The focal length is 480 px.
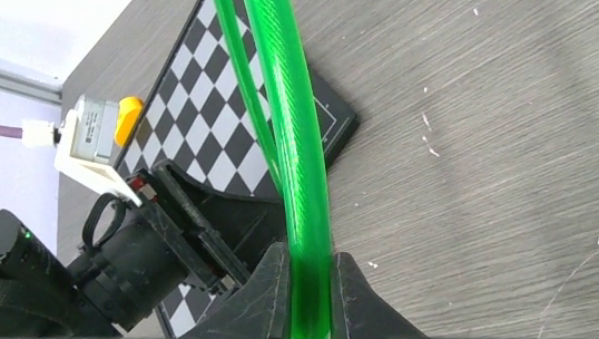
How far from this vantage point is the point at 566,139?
0.924 ft

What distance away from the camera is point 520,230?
28.9cm

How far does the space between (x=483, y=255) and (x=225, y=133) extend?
293mm

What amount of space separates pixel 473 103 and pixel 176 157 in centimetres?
35.1

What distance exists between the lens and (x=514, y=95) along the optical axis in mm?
311

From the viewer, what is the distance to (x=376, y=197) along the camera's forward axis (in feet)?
1.224

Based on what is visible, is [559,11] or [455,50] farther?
[455,50]

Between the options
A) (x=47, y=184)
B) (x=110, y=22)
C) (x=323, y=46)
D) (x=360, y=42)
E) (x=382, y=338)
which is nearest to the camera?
(x=382, y=338)

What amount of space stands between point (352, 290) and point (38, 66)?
3.343 ft

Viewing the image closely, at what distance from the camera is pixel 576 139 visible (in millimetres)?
278

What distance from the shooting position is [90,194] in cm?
77.4

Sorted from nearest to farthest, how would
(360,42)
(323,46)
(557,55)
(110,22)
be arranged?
(557,55) → (360,42) → (323,46) → (110,22)

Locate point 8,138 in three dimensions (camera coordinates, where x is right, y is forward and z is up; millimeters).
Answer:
(-549, 940, 56)

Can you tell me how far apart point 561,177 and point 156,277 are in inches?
10.26

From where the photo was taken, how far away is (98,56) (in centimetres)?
86.2

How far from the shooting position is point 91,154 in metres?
0.305

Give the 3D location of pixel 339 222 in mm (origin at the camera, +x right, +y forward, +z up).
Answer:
(33, 395, -44)

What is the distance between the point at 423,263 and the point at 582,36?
0.574 ft

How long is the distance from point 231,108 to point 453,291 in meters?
0.294

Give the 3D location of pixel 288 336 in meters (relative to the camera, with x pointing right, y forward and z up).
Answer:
(-0.002, 0.112, -0.040)

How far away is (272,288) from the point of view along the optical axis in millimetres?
108

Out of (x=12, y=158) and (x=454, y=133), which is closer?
(x=454, y=133)

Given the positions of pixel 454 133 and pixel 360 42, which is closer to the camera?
pixel 454 133
